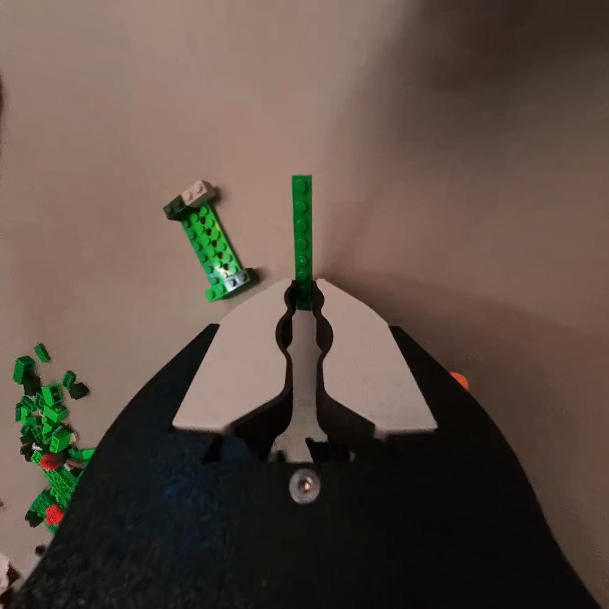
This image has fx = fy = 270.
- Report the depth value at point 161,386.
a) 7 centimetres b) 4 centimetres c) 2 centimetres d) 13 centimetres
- a) 7 centimetres
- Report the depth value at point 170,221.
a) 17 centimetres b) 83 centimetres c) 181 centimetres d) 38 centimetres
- a) 17 centimetres
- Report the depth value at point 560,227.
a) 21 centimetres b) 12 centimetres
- b) 12 centimetres
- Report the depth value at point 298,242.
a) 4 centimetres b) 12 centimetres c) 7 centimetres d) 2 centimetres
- b) 12 centimetres
